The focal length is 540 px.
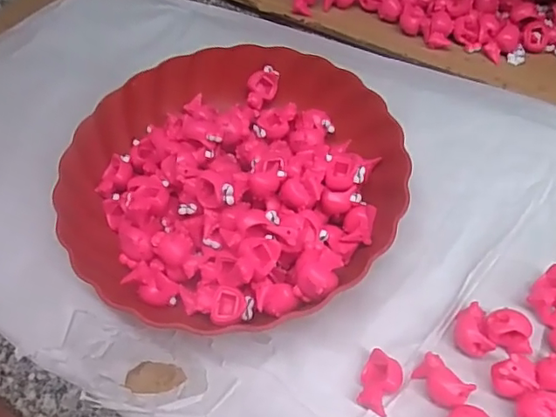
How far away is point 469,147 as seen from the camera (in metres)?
0.422

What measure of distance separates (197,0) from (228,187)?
0.318m

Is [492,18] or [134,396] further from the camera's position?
[492,18]

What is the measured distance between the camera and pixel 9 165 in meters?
0.432

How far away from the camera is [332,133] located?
17.16 inches

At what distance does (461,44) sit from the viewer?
0.486 metres

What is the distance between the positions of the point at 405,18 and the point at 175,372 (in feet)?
1.192

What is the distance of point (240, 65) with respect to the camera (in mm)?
460

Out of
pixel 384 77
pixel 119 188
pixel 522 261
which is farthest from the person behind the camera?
pixel 384 77

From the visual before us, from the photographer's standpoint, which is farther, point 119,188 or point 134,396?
point 119,188

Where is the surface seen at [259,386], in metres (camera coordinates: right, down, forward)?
(-0.011, 0.110, 0.334)

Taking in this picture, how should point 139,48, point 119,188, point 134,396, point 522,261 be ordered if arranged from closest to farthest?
point 134,396
point 522,261
point 119,188
point 139,48

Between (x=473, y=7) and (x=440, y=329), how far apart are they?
0.303 meters

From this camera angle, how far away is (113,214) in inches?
15.63

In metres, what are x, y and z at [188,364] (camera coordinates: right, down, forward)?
(-0.059, 0.102, 0.351)

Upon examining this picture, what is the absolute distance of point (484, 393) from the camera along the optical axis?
1.061 ft

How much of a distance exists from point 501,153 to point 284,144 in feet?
0.552

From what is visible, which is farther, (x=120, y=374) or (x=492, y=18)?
(x=492, y=18)

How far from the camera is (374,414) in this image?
32.1 cm

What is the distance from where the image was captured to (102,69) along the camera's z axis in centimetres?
49.4

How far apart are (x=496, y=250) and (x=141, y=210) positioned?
0.244 m

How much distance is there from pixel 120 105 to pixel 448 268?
0.916ft

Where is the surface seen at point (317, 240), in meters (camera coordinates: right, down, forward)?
(0.026, 0.021, 0.356)
